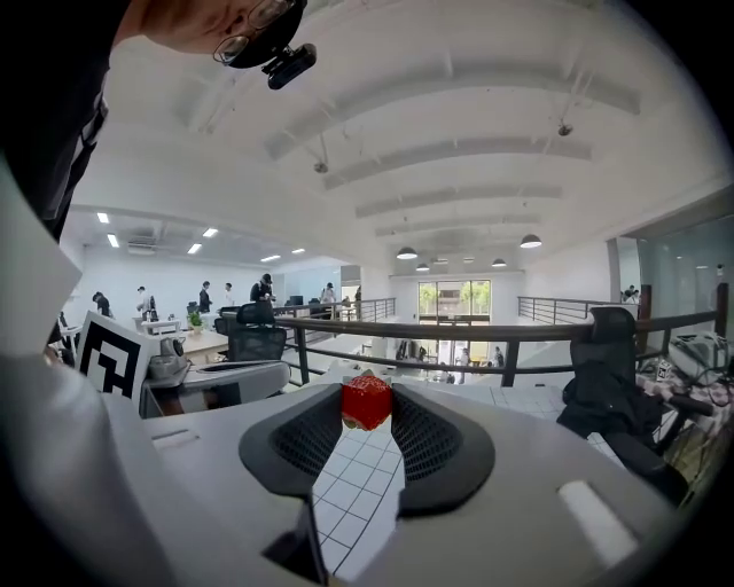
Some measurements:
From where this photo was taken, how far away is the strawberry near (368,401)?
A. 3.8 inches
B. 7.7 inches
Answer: A
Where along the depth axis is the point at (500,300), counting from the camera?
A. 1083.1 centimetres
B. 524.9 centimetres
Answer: B
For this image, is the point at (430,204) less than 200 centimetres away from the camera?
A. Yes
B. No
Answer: B
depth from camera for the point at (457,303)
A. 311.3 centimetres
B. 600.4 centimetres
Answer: B
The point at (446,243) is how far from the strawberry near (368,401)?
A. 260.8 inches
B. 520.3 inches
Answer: A
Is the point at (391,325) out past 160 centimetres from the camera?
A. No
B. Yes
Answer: A
